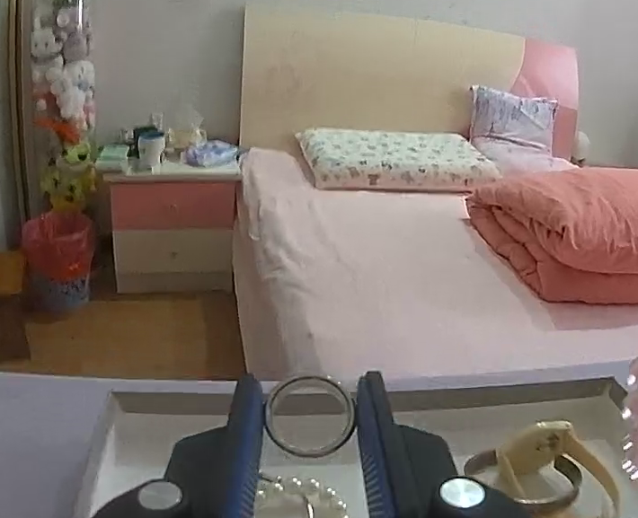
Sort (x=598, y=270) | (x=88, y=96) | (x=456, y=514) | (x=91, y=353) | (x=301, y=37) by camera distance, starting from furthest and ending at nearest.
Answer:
(x=301, y=37) > (x=88, y=96) > (x=91, y=353) > (x=598, y=270) > (x=456, y=514)

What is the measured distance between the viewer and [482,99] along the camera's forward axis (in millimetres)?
2078

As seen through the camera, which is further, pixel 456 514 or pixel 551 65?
pixel 551 65

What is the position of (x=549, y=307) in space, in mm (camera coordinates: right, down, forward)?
(514, 108, 1156)

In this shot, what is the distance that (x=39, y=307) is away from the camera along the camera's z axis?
5.617ft

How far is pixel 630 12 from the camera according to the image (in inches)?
86.83

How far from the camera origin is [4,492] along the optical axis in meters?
0.24

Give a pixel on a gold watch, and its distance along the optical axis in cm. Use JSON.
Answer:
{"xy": [551, 465], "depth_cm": 28.5}

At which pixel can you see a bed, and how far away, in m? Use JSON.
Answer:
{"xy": [403, 263], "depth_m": 1.301}

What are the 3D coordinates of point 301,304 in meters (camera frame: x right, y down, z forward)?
(-0.034, 0.090, 1.088)

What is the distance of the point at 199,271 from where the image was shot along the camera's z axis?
192.3cm

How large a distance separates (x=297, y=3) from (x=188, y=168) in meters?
0.78

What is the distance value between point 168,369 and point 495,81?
1698mm

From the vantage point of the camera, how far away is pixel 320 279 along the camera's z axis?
1.19 meters

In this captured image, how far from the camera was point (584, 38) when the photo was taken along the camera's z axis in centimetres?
222.0

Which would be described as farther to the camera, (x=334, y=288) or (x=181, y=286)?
(x=181, y=286)

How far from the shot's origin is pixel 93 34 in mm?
1844

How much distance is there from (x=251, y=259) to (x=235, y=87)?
2.879 feet

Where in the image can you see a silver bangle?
(308,429)

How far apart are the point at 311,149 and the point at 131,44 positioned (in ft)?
2.66

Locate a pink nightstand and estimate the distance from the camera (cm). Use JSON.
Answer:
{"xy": [173, 227], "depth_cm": 184.4}
